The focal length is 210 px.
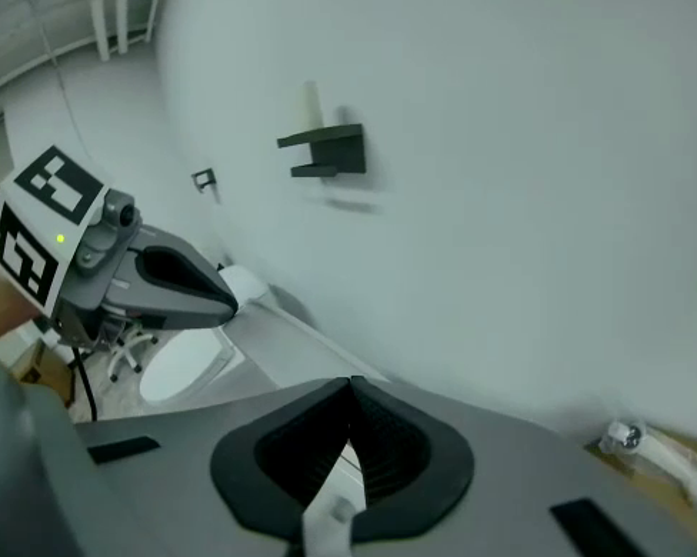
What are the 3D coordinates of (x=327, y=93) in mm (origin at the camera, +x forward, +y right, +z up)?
(359, -44, 377)

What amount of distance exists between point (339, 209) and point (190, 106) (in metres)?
1.259

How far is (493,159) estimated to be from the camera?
247 millimetres

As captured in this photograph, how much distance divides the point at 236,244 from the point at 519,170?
5.055 feet

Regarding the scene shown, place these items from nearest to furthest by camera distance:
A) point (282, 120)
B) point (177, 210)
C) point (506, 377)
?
1. point (506, 377)
2. point (282, 120)
3. point (177, 210)

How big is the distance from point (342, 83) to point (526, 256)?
44.7 cm

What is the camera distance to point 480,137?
0.242 metres

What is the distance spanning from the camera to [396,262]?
0.482 metres

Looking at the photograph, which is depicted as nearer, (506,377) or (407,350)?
(506,377)

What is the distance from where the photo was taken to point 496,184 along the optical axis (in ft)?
0.862

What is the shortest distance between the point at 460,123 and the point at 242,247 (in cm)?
137.0

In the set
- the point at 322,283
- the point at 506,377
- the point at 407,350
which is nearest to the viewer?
the point at 506,377

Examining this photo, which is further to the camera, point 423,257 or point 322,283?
point 322,283

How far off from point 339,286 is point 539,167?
1.968ft

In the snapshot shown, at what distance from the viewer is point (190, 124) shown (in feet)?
3.295

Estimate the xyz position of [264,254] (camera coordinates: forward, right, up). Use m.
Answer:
(1.066, -0.428, 0.119)

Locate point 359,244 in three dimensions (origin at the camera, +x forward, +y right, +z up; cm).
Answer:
(54.0, 2.7, 8.4)

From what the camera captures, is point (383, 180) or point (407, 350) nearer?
point (383, 180)

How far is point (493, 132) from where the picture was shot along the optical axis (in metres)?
0.226

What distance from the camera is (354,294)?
0.671m

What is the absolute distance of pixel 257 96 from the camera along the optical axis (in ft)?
1.622

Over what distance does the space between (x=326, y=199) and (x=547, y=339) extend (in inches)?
22.61

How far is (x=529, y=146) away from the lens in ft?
0.668
